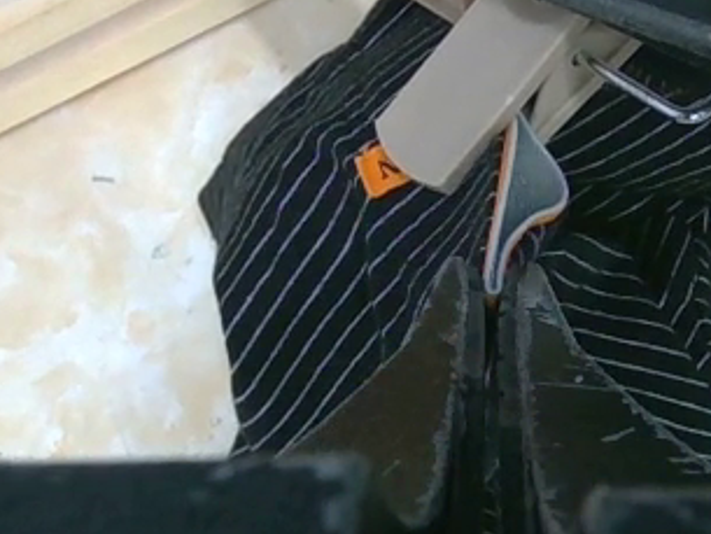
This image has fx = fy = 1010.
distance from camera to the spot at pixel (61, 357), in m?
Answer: approximately 0.327 m
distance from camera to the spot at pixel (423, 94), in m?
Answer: approximately 0.167 m
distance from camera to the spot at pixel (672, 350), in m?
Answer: approximately 0.240 m
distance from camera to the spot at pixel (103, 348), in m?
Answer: approximately 0.324 m
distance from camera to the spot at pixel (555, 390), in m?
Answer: approximately 0.093 m
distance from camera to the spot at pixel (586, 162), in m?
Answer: approximately 0.218 m
